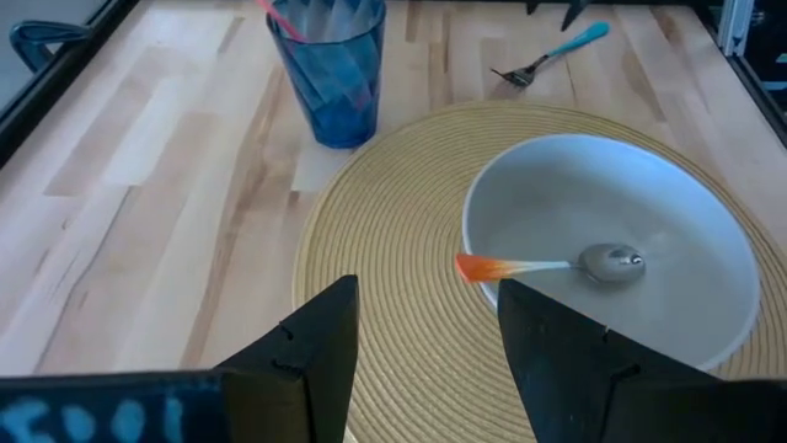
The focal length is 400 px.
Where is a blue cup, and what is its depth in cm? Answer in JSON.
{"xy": [332, 65], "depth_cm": 29.2}
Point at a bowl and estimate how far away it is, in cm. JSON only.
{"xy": [574, 191], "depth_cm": 30.8}
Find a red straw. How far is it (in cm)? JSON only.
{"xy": [290, 28], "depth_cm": 30.5}
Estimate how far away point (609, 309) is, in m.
0.278
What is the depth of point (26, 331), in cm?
27.9
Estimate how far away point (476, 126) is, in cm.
38.5
